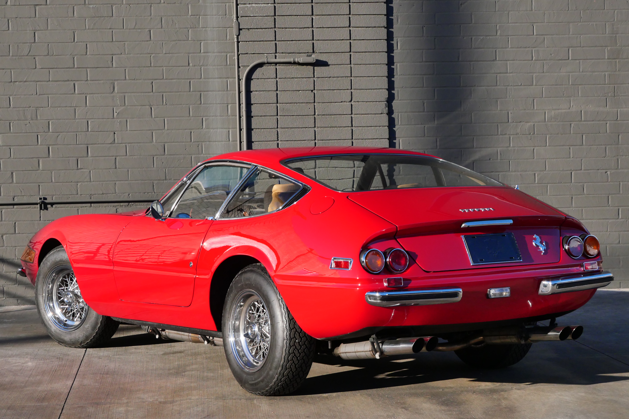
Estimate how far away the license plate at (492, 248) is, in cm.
701.3
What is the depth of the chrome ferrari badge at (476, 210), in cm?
691.7
